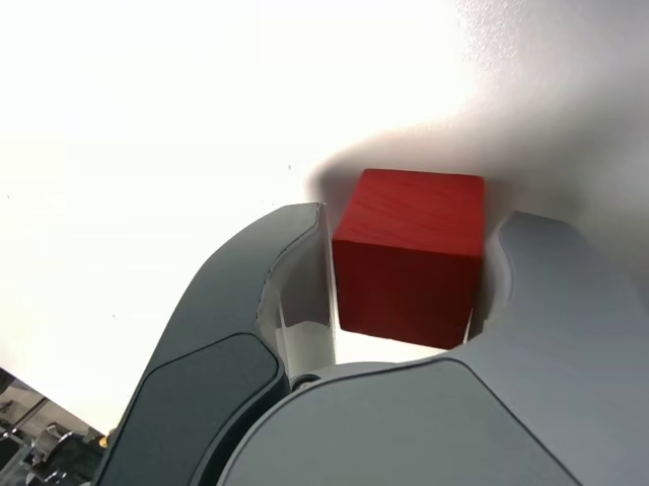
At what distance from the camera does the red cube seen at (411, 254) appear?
about 0.101 m
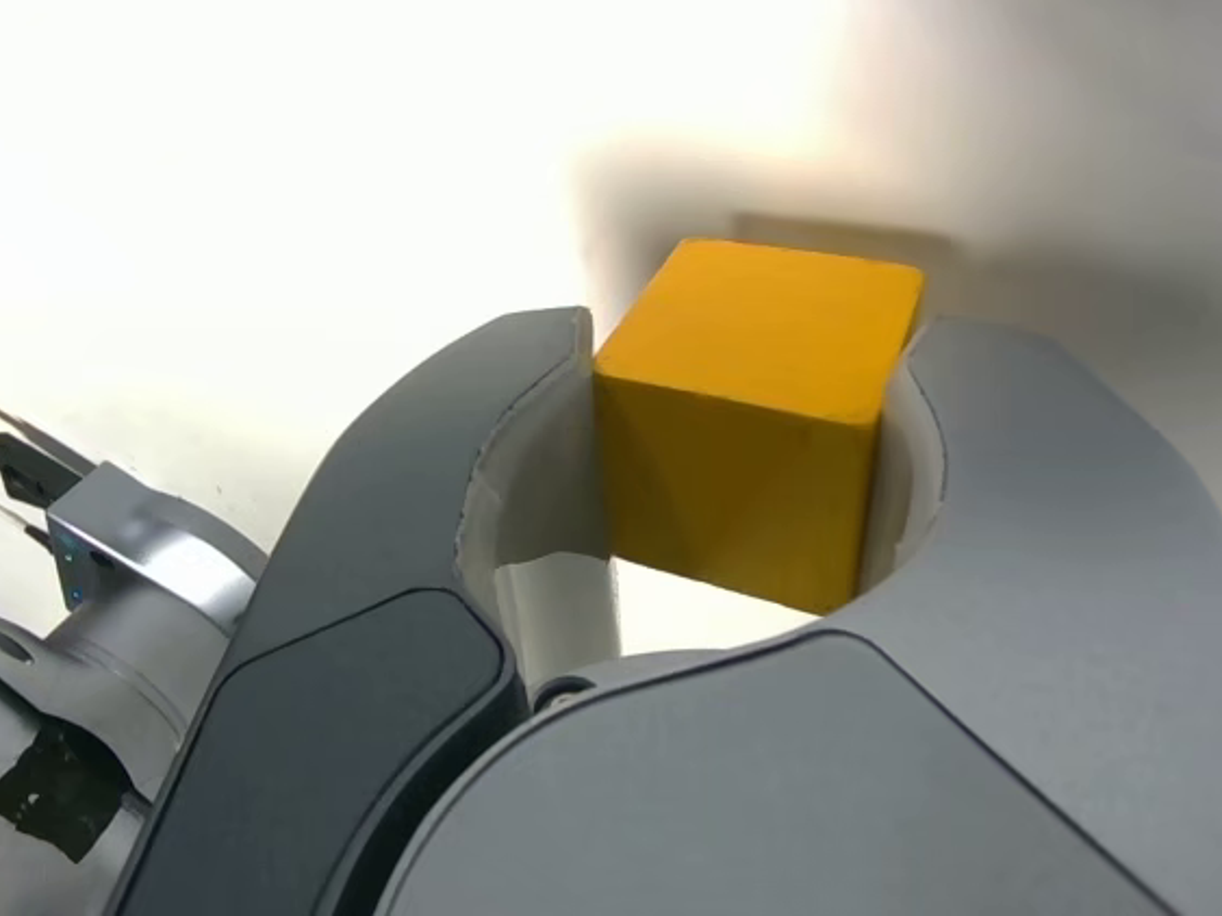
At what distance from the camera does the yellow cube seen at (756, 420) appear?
about 0.102 m
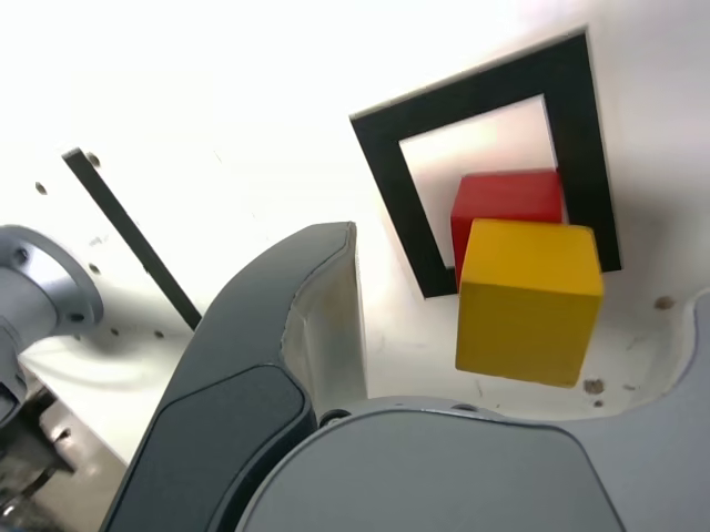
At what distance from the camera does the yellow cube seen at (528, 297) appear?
about 0.131 m
